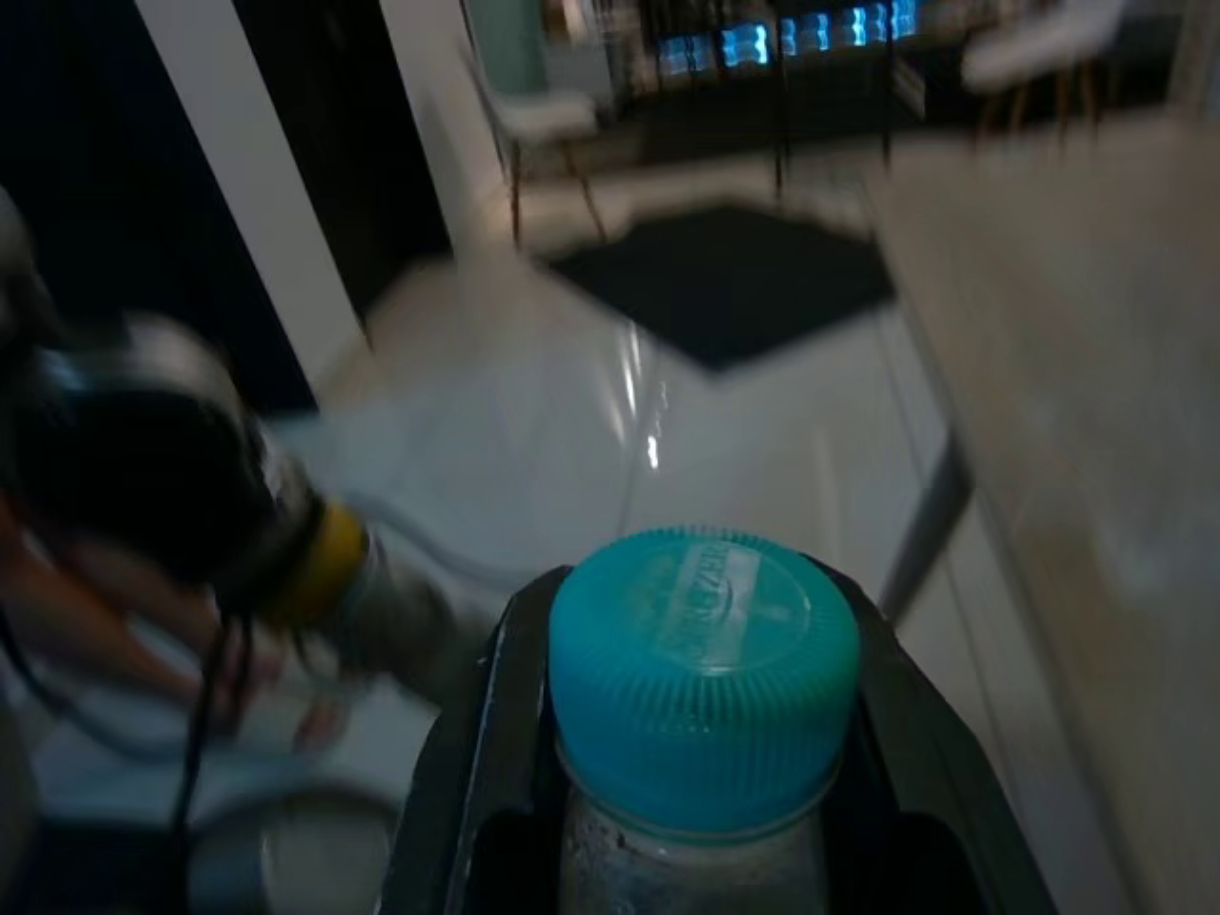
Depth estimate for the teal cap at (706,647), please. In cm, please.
6.5 centimetres
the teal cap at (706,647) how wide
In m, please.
0.026 metres
